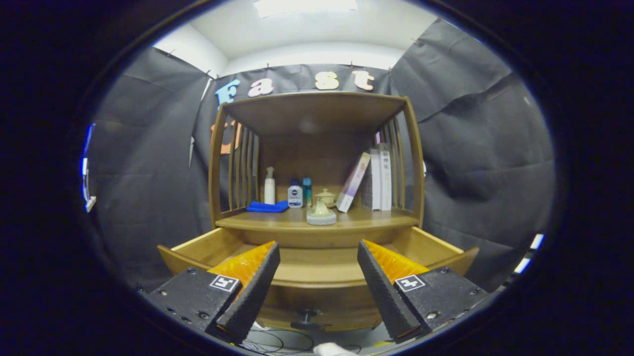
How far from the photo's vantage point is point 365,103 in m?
0.41

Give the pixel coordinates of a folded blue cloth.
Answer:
(267, 206)

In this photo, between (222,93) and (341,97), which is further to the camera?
(222,93)

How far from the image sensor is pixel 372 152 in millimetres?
545

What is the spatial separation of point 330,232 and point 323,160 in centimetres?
43.5

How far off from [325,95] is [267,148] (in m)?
0.43

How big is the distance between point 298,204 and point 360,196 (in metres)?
0.27

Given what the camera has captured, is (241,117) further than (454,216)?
No

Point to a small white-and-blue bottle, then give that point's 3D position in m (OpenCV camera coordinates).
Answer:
(295, 195), at (-0.109, 0.071, 0.659)

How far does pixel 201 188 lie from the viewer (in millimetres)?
1001

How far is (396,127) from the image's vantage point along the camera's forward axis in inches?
18.02

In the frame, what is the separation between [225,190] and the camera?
1000 millimetres

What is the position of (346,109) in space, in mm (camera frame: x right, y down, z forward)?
(81, -261, 457)

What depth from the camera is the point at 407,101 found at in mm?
357

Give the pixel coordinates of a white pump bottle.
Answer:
(269, 187)

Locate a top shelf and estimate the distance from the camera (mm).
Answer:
[317,111], 476 mm

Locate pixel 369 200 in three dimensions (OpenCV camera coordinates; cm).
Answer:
(17.8, 8.6, 56.8)

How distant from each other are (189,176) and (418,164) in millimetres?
1414

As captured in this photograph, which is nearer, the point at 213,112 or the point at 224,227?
the point at 224,227

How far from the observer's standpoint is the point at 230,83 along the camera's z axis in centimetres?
105.2

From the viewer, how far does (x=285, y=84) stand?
3.689ft
